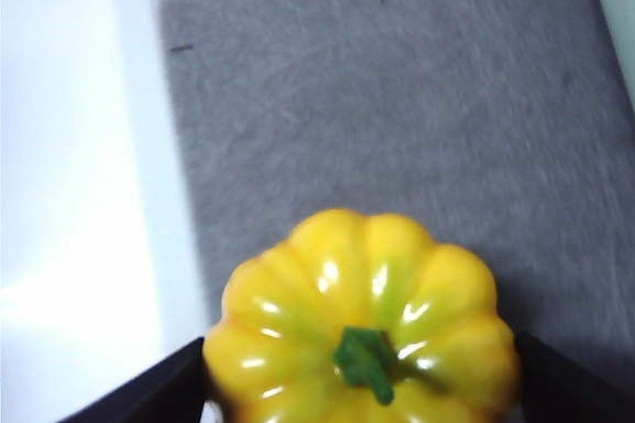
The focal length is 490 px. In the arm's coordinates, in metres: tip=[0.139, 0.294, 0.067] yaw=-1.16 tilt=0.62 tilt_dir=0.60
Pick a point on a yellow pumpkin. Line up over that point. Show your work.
Yellow pumpkin: at (362, 344)
Going straight down, the gripper lands at: (364, 352)
Error right in the picture: about 0.003 m
Error up in the picture: about 0.001 m
Picture right, in the arm's axes = (cos(yaw), sin(yaw)) = (cos(-1.16), sin(-1.16)) = (0.399, -0.917)
Picture up, in the arm's axes = (-sin(yaw), cos(yaw)) = (0.917, 0.399)
Move = error right * picture right + error up * picture up = 0.003 * (0.399, -0.917) + 0.001 * (0.917, 0.399) = (0.002, -0.002) m
Goal = tip + move = (0.139, 0.294) + (0.002, -0.002) = (0.141, 0.292) m
Length of the move = sqrt(0.002^2 + (-0.002)^2) = 0.003 m
Already lined up (within 0.02 m)? 0.003 < 0.02, so yes
